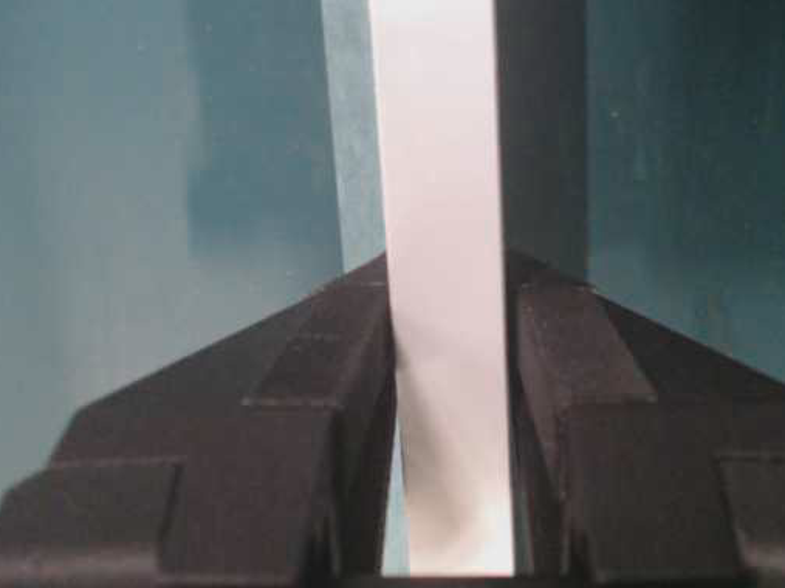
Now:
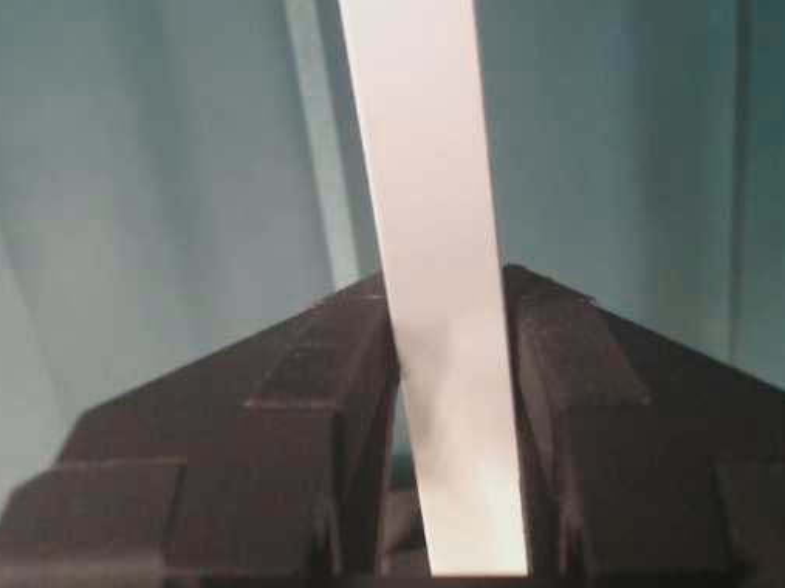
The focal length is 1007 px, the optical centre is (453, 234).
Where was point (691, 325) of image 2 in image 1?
out of view
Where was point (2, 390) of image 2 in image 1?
out of view
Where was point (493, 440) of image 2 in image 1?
moved
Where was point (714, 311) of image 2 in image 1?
out of view
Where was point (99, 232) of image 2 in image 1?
out of view
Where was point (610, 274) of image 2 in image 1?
out of view
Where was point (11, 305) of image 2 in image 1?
out of view
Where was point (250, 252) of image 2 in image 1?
out of view
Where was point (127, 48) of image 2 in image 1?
out of view
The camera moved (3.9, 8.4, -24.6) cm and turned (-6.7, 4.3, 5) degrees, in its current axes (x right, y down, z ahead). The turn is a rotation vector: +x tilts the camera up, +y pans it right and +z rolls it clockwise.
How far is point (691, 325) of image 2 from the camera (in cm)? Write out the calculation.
Match in image 1: out of view, so can't triangulate
Depth ≈ 47.9 cm
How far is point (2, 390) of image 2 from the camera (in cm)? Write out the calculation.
Match in image 1: out of view, so can't triangulate
Depth ≈ 46.7 cm
